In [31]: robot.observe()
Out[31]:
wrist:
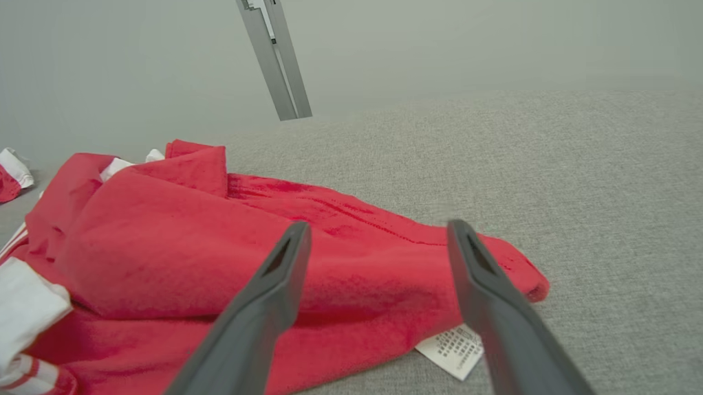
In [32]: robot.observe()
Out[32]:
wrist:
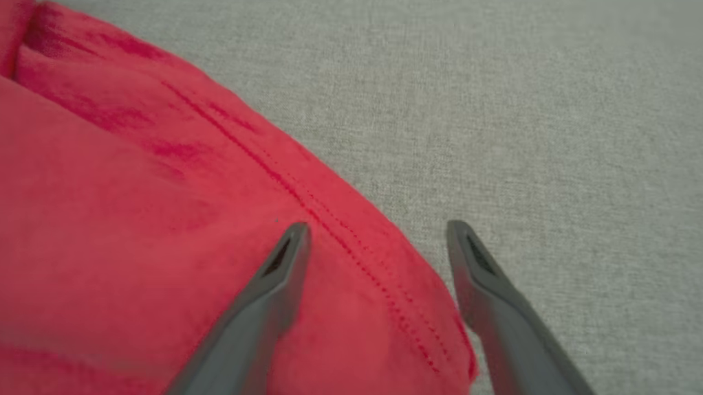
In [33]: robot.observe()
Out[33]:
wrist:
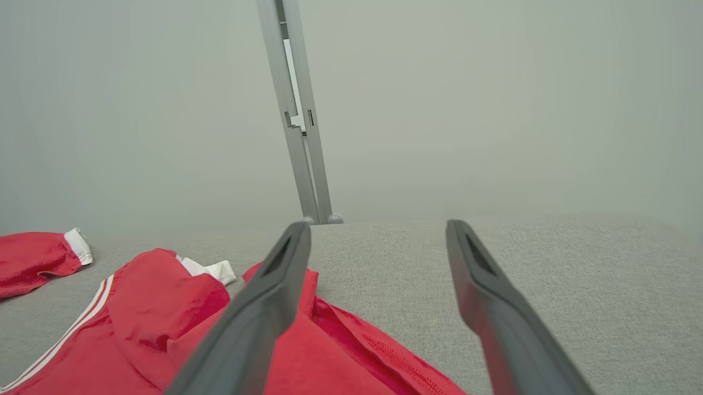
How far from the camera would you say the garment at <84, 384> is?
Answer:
Approx. 27.6 centimetres.
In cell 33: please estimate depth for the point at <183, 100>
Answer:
Approx. 77.7 centimetres.
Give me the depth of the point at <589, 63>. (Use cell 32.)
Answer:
Approx. 18.1 centimetres.
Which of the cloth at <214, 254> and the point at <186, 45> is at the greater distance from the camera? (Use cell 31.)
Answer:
The point at <186, 45>.
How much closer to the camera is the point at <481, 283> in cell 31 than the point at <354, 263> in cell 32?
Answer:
3.2 centimetres.
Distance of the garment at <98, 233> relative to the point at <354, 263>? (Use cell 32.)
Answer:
Approx. 7.5 centimetres.
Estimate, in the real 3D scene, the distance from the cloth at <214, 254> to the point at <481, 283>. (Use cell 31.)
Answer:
Approx. 14.0 centimetres.
